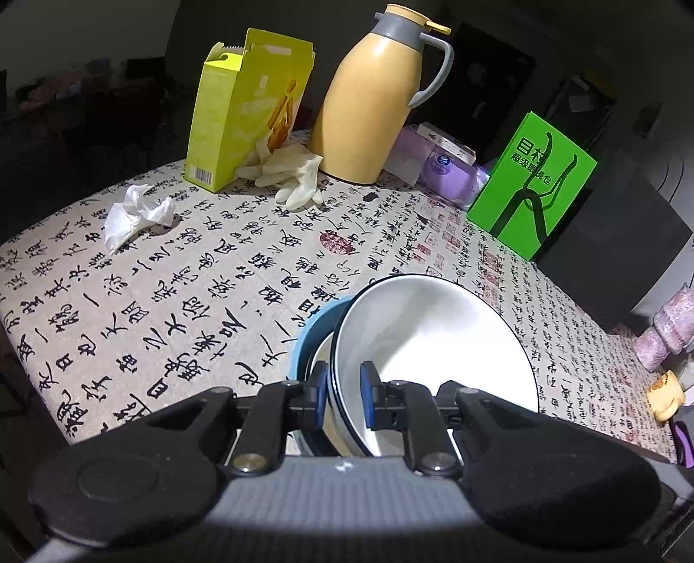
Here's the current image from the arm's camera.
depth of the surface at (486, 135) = 132.9 inches
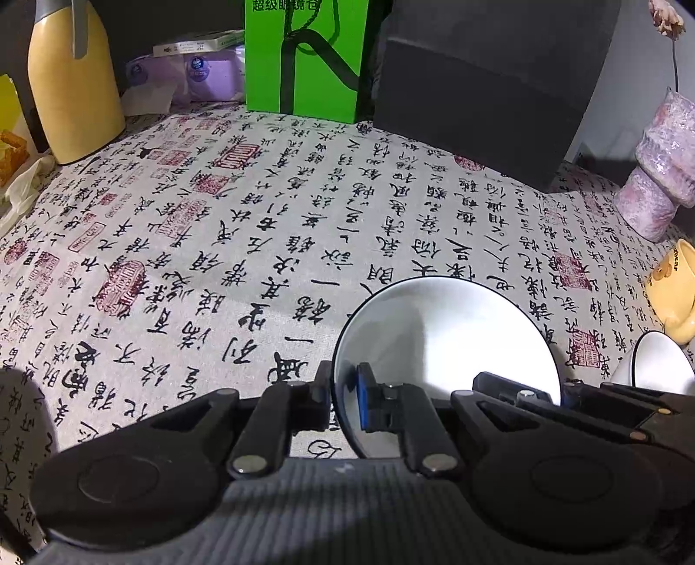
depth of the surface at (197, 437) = 2.5 inches
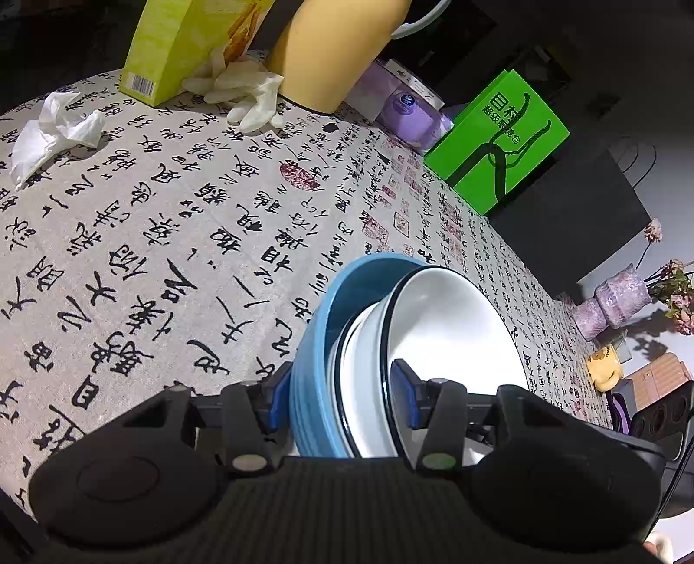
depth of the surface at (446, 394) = 3.9 inches
